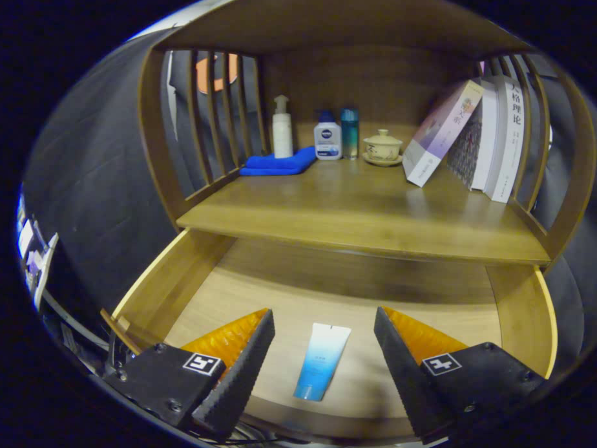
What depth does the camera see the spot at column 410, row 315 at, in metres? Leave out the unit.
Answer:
0.216
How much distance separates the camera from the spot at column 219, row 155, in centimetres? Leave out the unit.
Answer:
36.9
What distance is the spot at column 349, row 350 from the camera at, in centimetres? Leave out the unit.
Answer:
19.4
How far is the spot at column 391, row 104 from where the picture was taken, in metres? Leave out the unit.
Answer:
0.347
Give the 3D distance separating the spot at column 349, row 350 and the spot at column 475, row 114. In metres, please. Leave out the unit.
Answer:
0.451
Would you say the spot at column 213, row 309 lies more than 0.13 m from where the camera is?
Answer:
Yes
